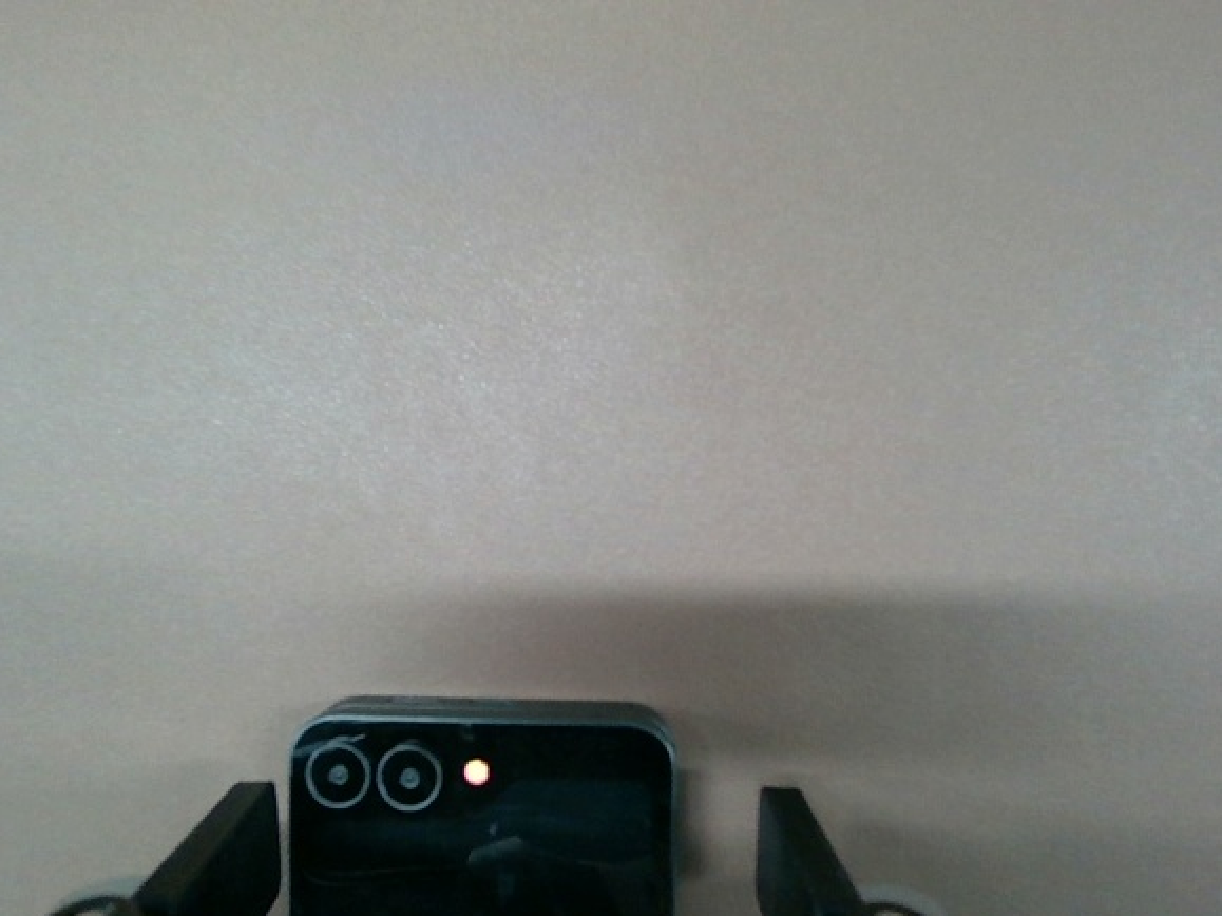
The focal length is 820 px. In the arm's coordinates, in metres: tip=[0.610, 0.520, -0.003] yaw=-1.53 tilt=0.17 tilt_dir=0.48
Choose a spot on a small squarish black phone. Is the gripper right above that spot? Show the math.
Small squarish black phone: at (480, 876)
Going straight down, the gripper lands at: (525, 807)
Offset right in the image: about -0.006 m
Offset up in the image: about -0.007 m
Image right, in the arm's axes = (cos(yaw), sin(yaw)) = (cos(-1.53), sin(-1.53)) = (0.041, -0.999)
Image up, in the arm's axes = (-sin(yaw), cos(yaw)) = (0.999, 0.041)
Move = offset right * image right + offset up * image up = -0.006 * (0.041, -0.999) + (-0.007) * (0.999, 0.041) = (-0.007, 0.006) m
Goal = tip + move = (0.610, 0.520) + (-0.007, 0.006) = (0.603, 0.526) m
Length of the move = sqrt((-0.007)^2 + 0.006^2) = 0.009 m
Lined up (within 0.02 m)? 0.009 < 0.02, so yes
